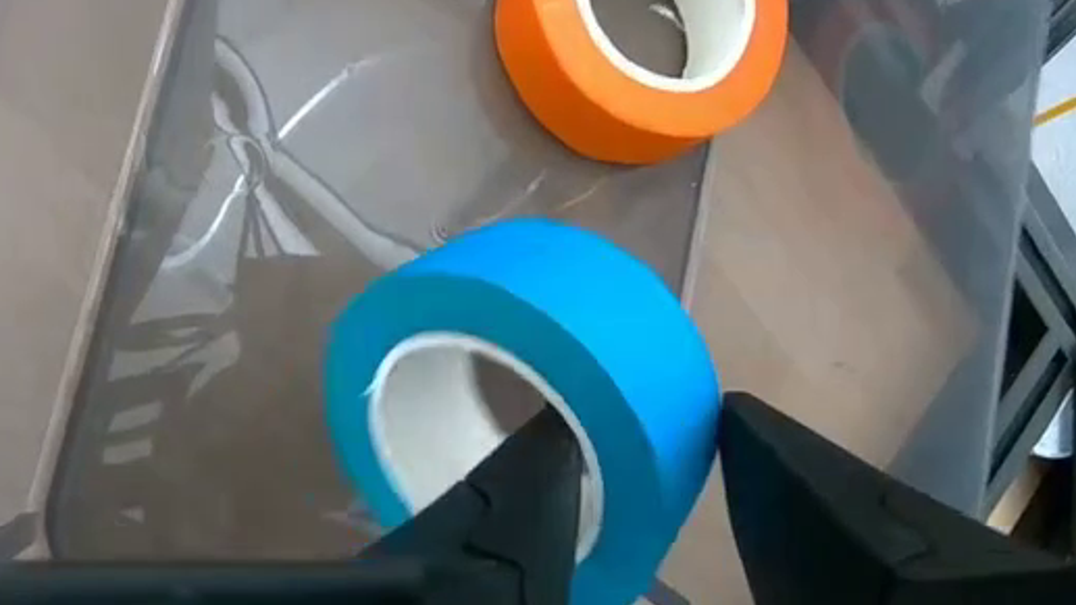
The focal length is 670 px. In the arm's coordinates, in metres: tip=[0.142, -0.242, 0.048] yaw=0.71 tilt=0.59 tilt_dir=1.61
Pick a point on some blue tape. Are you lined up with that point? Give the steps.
Blue tape: at (542, 346)
Going straight down, the gripper lands at: (648, 419)
Error right in the picture ≈ -0.022 m
Error up in the picture ≈ 0.011 m
Picture right, in the arm's axes = (cos(yaw), sin(yaw)) = (cos(0.71), sin(0.71)) = (0.758, 0.652)
Picture up, in the arm's axes = (-sin(yaw), cos(yaw)) = (-0.652, 0.758)
Move = error right × picture right + error up × picture up = -0.022 × (0.758, 0.652) + 0.011 × (-0.652, 0.758) = (-0.024, -0.006) m
Target = tip + move = (0.142, -0.242) + (-0.024, -0.006) = (0.118, -0.248) m
Distance to move = √((-0.024)² + (-0.006)²) = 0.025 m
Lined up (within 0.02 m)? 0.025 ≥ 0.02, so no
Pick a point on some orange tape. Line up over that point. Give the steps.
Orange tape: at (633, 32)
Going straight down, the gripper lands at: (648, 419)
Error right in the picture ≈ 0.020 m (as if seen from straight overhead; perspective puts the point's pixel left of the landing spot)
Error up in the picture ≈ 0.091 m
Picture right, in the arm's axes = (cos(yaw), sin(yaw)) = (cos(0.71), sin(0.71)) = (0.758, 0.652)
Picture up, in the arm's axes = (-sin(yaw), cos(yaw)) = (-0.652, 0.758)
Move = error right × picture right + error up × picture up = 0.020 × (0.758, 0.652) + 0.091 × (-0.652, 0.758) = (-0.044, 0.082) m
Target = tip + move = (0.142, -0.242) + (-0.044, 0.082) = (0.098, -0.160) m
Distance to move = √((-0.044)² + 0.082²) = 0.093 m
Lined up before the move (within 0.02 m)? 0.093 ≥ 0.02, so no
